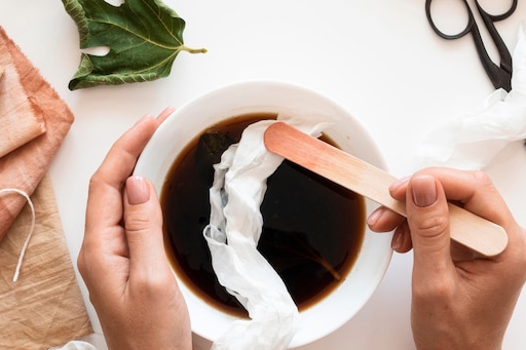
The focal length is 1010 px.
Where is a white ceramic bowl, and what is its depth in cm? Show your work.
Pixel: (338, 132)
Edge pixels: (217, 89), (348, 319)
Span in pixels = sqrt((348 - 217)**2 + (319 - 89)**2) = 265 px
True span ~ 15.2 cm
Depth = focal length * true span / span in pixels = 1010 * 15.2 / 265 = 57.9 cm
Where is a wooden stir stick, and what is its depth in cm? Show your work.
Pixel: (375, 184)
Edge pixels: (266, 130), (504, 247)
Span in pixels = sqrt((504 - 266)**2 + (247 - 130)**2) = 265 px
True span ~ 14.7 cm
Depth = focal length * true span / span in pixels = 1010 * 14.7 / 265 = 56.0 cm
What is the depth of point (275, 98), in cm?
57.8
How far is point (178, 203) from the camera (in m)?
0.605
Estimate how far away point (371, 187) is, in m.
0.562
